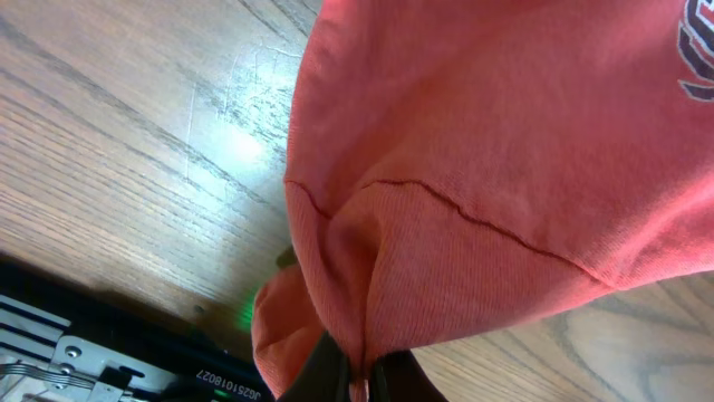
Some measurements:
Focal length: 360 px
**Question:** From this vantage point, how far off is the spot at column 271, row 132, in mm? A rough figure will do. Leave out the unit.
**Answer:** 172

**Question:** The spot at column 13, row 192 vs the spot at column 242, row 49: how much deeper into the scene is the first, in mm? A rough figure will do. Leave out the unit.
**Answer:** 40

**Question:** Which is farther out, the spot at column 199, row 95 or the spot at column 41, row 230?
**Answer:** spot at column 41, row 230

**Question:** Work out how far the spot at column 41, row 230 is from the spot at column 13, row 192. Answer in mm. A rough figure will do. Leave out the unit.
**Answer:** 25

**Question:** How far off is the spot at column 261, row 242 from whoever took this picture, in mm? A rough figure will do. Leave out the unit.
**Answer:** 206

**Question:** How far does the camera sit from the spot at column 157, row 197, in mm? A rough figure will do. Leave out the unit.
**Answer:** 193

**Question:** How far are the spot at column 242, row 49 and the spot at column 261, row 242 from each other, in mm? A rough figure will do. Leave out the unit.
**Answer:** 103

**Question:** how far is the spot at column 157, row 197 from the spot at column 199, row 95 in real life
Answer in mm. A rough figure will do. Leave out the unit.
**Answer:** 64

